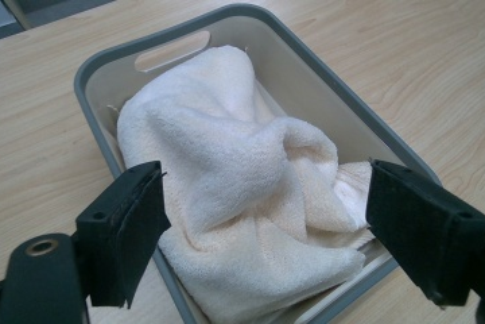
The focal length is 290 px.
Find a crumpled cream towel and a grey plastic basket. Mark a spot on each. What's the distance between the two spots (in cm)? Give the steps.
Crumpled cream towel: pixel (247, 181), depth ≈ 17.1 cm
Grey plastic basket: pixel (94, 70), depth ≈ 25.3 cm
Gap in the image plane ≈ 15.8 cm
Depth gap = 25.3 - 17.1 = 8.2 cm
Distance = √(gap in the image plane² + depth gap²) = √(15.8² + 8.2²) = 17.8 cm
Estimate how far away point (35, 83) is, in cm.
35.1
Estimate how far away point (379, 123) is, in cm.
22.7
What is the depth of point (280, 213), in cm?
20.7
